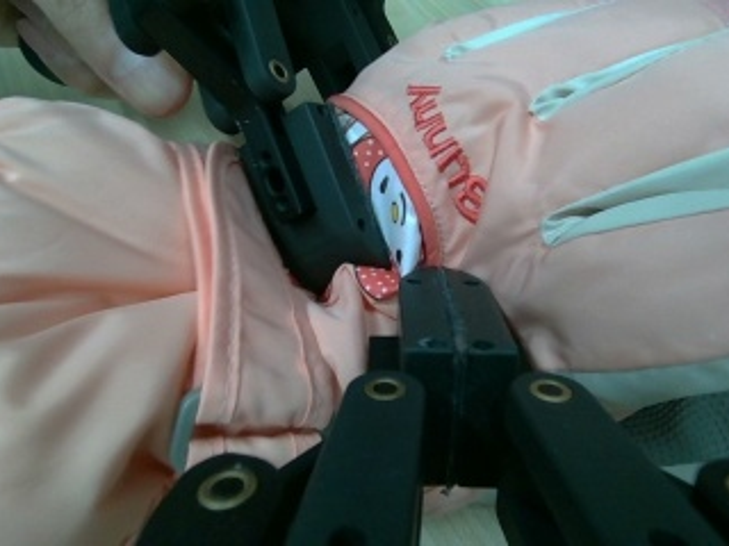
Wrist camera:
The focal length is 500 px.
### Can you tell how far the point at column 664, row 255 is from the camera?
~87 millimetres

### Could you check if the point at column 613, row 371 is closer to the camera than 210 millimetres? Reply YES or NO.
YES

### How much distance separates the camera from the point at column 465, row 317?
~84 millimetres

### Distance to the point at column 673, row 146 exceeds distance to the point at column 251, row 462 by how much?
~29 millimetres

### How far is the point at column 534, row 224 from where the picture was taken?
~102 millimetres

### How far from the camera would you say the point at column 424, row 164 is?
~125 millimetres

